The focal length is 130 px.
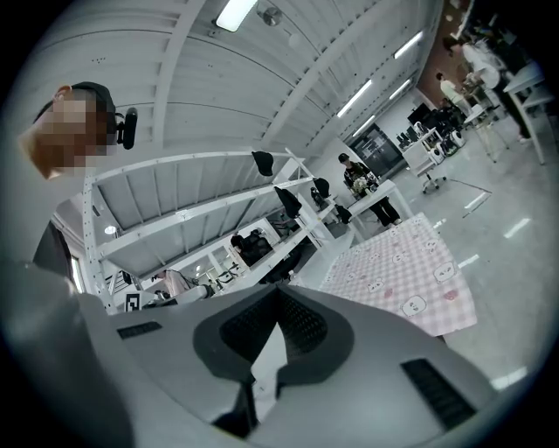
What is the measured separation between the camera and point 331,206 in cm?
148.5

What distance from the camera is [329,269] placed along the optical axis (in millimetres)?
907

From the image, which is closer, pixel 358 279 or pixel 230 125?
pixel 358 279

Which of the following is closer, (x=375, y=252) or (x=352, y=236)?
(x=375, y=252)

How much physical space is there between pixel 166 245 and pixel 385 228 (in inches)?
114.34

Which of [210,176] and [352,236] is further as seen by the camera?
[352,236]

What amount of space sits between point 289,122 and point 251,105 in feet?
3.570

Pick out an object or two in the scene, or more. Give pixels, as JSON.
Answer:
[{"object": "tablecloth", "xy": [403, 274]}]

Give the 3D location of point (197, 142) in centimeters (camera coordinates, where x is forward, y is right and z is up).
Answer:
(156.8, -119.9, 118.2)

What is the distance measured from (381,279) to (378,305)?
150mm

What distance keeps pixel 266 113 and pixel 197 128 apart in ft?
3.882

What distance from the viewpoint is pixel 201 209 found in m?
0.611

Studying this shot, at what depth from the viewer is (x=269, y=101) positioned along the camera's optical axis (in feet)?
5.567

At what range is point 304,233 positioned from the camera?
94.7 centimetres

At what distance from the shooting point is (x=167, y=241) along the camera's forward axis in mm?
630

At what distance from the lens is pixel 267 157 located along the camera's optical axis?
1.047 meters

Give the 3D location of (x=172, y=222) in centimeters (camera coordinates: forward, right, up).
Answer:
(49.8, -48.3, 0.3)

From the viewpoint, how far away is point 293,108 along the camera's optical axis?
184.2 cm
